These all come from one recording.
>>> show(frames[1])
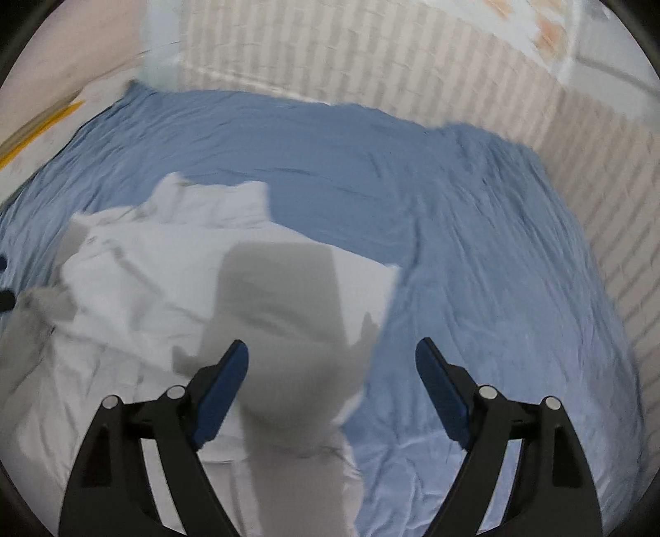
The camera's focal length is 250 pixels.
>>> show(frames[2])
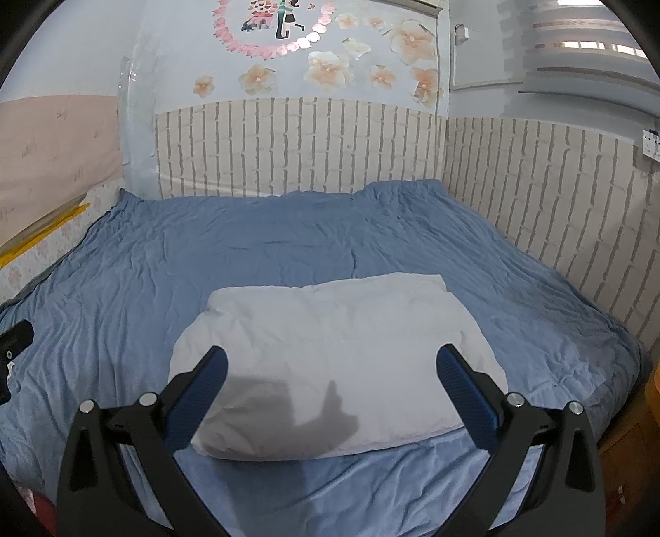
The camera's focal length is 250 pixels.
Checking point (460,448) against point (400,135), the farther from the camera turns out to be point (400,135).
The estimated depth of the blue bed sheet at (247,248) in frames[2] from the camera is 0.811 metres.
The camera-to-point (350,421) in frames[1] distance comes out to 0.252 metres.
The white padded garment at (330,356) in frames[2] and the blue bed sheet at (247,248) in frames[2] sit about 0.606 metres from each other.
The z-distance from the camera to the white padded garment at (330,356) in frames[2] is 0.305 metres.
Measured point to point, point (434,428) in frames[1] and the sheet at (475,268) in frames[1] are 0.306 metres apart.
